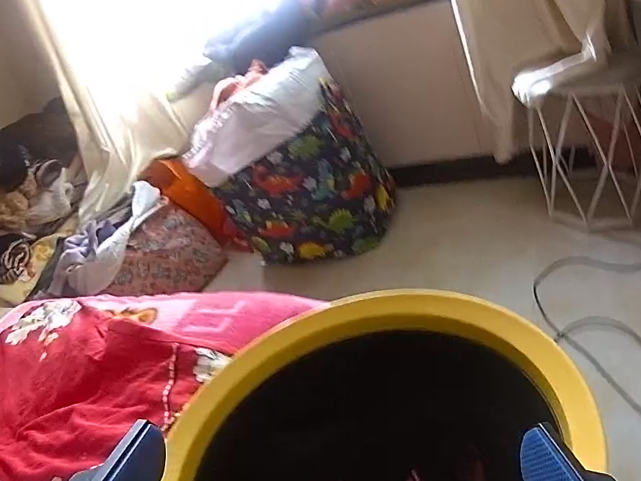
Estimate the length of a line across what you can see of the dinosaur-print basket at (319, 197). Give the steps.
True size ≈ 51.4 cm
Edges: (258, 252), (368, 144)
Size in pixels = √((368 − 258)² + (252 − 144)²) = 154 px
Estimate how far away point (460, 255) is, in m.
1.228
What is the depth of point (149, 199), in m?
1.540
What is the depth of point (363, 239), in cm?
138.9
